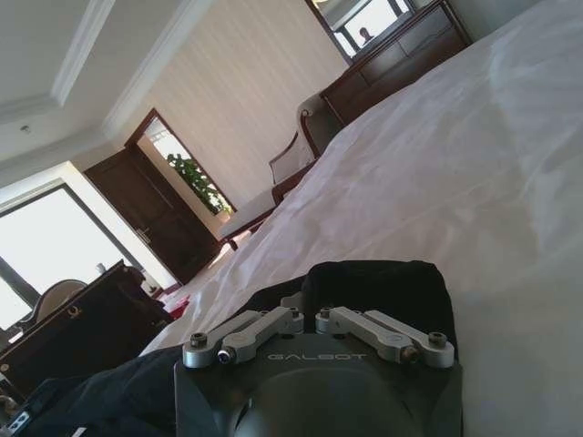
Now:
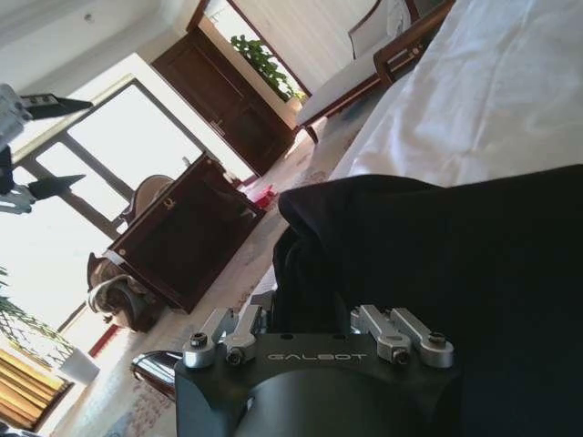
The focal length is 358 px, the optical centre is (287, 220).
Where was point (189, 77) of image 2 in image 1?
[121, 187]
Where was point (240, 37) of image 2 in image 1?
[176, 155]
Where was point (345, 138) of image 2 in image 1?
hidden
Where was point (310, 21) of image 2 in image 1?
[237, 150]
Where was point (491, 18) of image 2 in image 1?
[311, 187]
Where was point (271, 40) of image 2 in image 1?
[203, 162]
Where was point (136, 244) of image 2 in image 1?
[24, 358]
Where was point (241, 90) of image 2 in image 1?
[172, 202]
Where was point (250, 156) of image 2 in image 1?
[173, 264]
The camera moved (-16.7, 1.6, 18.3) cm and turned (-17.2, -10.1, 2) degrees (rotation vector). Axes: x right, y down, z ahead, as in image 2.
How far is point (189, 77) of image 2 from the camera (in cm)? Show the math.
In image 1: (121, 187)
Lens distortion: small
With the camera's turn undone = (121, 187) rotated by (17.2, 10.1, -2) degrees = (181, 83)
Parallax in x = 181 - 189 = -8 px, too small to triangulate
Depth by eye ≈ 472.7 cm
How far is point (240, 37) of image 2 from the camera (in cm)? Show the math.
In image 1: (176, 155)
Lens distortion: small
With the camera's turn undone = (176, 155) rotated by (17.2, 10.1, -2) degrees = (231, 42)
Parallax in x = 231 - 240 = -9 px, too small to triangulate
Depth by eye ≈ 500.3 cm
